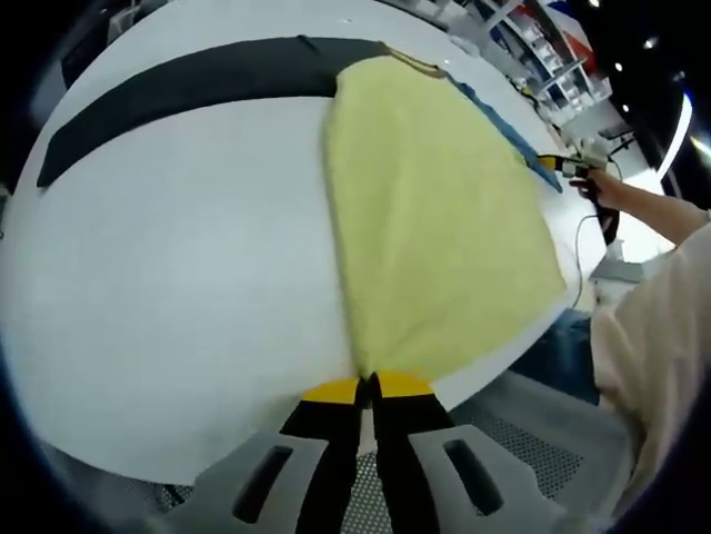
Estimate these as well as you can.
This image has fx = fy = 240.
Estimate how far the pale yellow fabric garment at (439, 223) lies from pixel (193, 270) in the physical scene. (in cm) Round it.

about 17 cm

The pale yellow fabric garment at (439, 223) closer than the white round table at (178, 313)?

nope

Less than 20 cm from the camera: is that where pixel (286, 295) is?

yep

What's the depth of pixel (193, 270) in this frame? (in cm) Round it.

about 10 cm

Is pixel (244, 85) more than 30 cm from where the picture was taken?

nope

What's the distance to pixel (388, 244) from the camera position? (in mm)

about 152 mm

